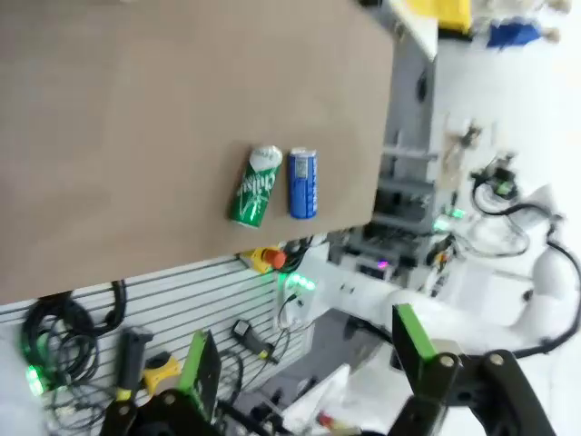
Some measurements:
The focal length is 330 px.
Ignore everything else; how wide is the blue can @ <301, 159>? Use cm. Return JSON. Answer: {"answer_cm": 5.2}
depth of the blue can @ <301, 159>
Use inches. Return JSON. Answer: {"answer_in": 23.4}
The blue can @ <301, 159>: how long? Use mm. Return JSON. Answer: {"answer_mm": 134}
